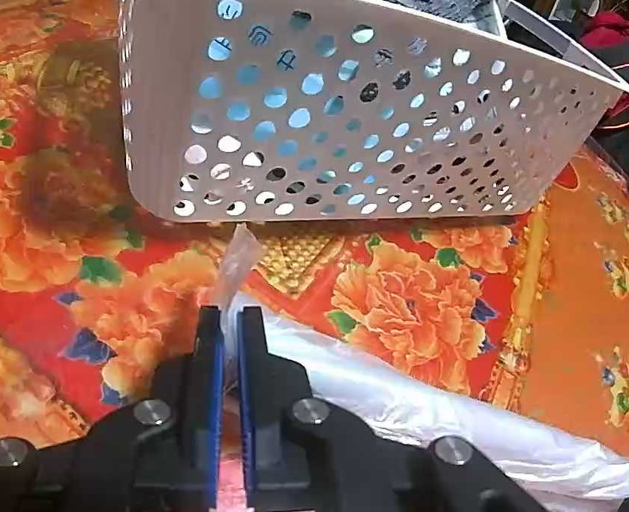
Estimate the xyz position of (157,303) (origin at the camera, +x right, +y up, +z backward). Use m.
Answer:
(-0.071, -0.023, -0.202)

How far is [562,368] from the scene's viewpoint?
0.846 feet

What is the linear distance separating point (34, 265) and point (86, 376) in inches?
2.50

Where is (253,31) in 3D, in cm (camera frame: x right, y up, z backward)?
(-1.9, 7.7, -14.5)

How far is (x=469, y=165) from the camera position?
0.253m

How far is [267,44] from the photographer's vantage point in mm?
151

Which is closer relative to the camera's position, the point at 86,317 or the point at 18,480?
the point at 18,480

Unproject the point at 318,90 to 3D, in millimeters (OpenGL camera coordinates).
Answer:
(3, 65, -176)

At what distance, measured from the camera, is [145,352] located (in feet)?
0.605

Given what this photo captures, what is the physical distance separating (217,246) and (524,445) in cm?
18.3

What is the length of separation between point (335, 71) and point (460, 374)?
6.42 inches

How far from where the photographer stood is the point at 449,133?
0.223 meters

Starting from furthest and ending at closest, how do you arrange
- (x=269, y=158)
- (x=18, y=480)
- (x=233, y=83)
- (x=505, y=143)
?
(x=505, y=143) > (x=269, y=158) > (x=233, y=83) > (x=18, y=480)

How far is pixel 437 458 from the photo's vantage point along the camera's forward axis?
0.075 m

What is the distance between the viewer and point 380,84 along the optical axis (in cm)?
18.2

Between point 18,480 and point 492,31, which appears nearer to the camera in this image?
point 18,480

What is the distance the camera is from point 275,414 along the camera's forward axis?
0.089 meters

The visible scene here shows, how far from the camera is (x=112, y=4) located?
41.0cm

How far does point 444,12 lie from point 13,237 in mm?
251

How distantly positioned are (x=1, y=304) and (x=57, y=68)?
22.4cm

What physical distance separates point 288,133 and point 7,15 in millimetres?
371

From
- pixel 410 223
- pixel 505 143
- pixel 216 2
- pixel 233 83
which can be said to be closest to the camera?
pixel 216 2

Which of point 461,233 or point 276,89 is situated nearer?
point 276,89
